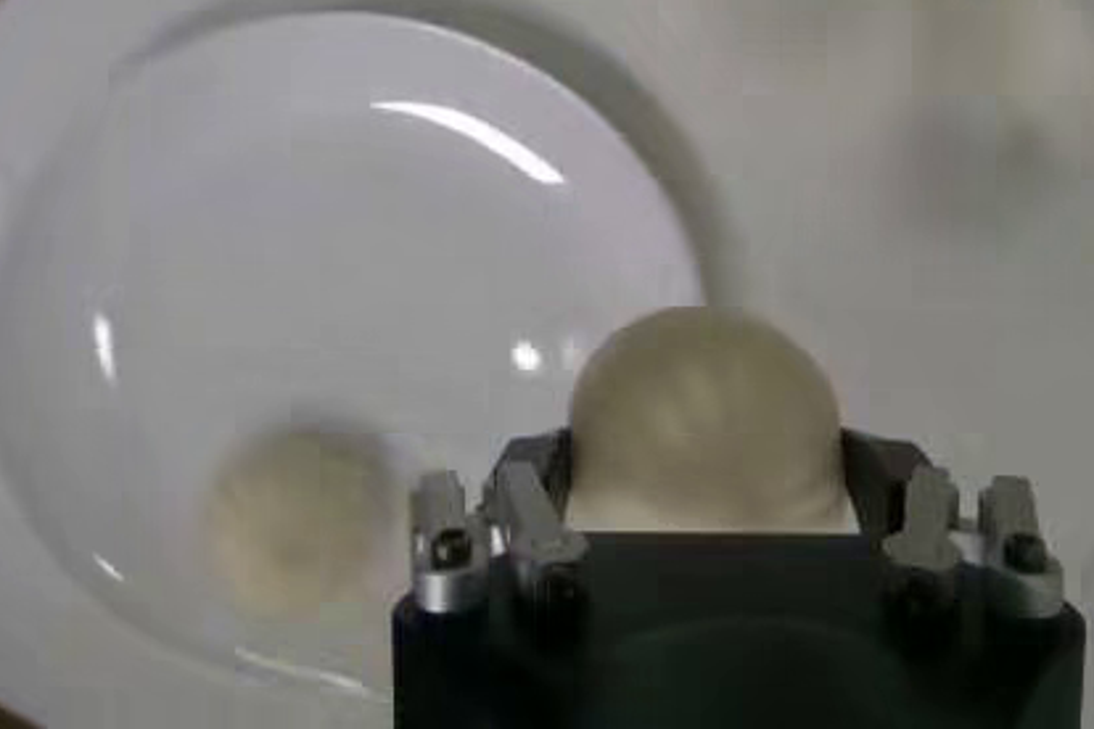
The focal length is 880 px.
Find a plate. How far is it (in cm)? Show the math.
Location: (344, 231)
Edges: (87, 584), (512, 59)
Size in pixels = √((512 − 87)² + (584 − 59)²) = 675 px
Actual size ≈ 31.2 cm
Depth = focal length × actual size ÷ size in pixels = 880 × 31.2 ÷ 675 = 40.7 cm
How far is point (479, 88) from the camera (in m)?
0.38
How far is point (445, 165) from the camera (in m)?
0.40
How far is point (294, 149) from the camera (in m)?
0.38
